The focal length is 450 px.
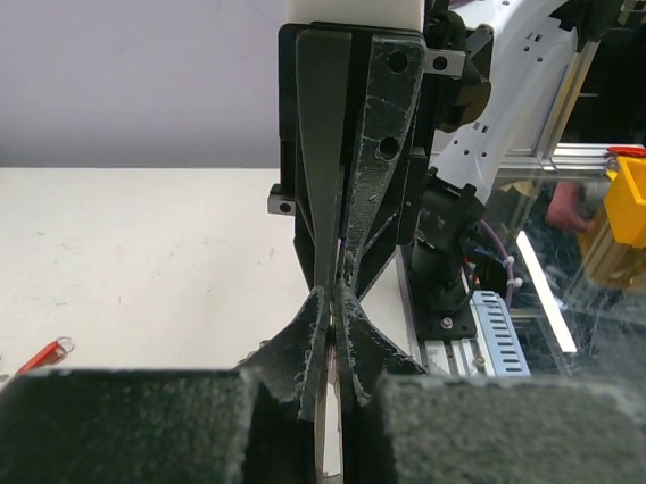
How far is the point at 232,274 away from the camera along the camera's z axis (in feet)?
1.900

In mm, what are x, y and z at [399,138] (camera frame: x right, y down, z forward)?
(30, -41, 176)

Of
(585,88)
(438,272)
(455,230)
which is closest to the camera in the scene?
(455,230)

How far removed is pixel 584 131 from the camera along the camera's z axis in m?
2.079

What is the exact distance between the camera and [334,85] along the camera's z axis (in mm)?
174

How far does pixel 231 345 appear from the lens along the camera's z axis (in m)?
0.499

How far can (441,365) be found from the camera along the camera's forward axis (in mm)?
485

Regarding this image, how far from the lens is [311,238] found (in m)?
0.216

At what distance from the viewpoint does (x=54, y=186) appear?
2.352 feet

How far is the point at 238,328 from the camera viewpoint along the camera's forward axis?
0.516 meters

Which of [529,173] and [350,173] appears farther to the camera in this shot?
[529,173]

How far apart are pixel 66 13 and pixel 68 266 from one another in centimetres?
36.9

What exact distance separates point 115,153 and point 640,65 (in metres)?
2.130

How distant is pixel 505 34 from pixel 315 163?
0.248m

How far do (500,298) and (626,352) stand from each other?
0.146 m

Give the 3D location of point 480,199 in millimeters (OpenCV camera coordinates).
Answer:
(169, -46, 473)

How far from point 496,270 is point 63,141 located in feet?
2.455

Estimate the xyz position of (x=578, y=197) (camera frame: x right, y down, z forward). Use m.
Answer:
(0.415, -0.073, 0.708)

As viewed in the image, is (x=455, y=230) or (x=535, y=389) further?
(x=455, y=230)

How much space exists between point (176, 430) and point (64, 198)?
77.3 centimetres

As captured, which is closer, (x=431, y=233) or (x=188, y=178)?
(x=431, y=233)

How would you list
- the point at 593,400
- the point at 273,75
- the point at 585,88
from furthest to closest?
the point at 585,88
the point at 273,75
the point at 593,400

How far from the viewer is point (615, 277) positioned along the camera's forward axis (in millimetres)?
578
